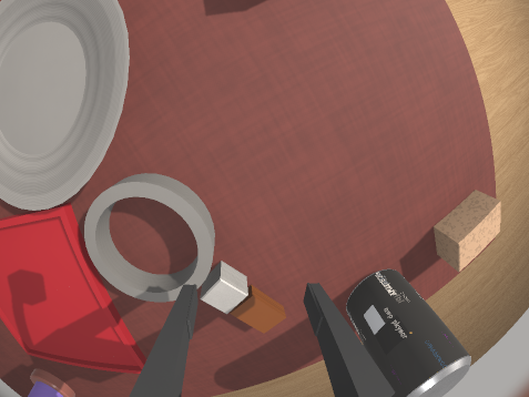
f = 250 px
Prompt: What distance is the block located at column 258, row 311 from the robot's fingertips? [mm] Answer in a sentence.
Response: Distance is 56 millimetres.

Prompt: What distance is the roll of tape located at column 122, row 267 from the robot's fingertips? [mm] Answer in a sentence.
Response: Distance is 107 millimetres.

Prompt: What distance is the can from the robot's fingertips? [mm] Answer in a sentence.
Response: Distance is 116 millimetres.

